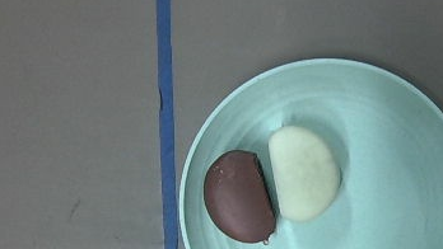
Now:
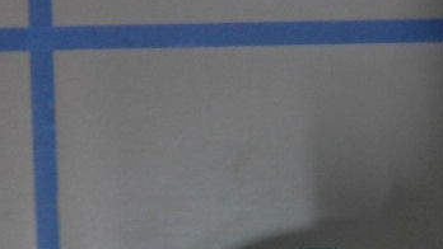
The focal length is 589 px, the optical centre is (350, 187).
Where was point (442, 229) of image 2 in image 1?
[403, 58]
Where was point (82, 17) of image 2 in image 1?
out of view
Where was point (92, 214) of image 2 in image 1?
[191, 46]
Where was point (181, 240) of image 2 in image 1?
[245, 63]
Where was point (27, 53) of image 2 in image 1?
out of view
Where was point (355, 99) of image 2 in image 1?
out of view
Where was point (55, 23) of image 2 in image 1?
out of view
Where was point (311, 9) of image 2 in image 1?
out of view
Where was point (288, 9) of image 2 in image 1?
out of view
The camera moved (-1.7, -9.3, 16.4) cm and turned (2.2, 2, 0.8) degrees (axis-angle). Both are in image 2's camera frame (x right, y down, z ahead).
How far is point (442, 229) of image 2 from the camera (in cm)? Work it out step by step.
In image 1: (403, 58)
Lens distortion: small
With the camera's turn undone = (403, 58) rotated by (-2.2, -2, -0.8) degrees = (380, 81)
Parallax in y = 81 − 229 = -148 px
Pixels from centre = 81 − 187 = -106 px
Depth = (focal length × move down − pixels from centre × move ahead) / parallax = (589 × (-9.3) − (-106) × 16.4) / (-148) = (-5477.7 − (-1738.4)) / (-148) = -3739.3 / (-148) = 25.3 cm
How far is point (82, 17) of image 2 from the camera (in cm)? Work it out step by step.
In image 1: out of view, so can't triangulate
Depth by eye ≈ 24.5 cm
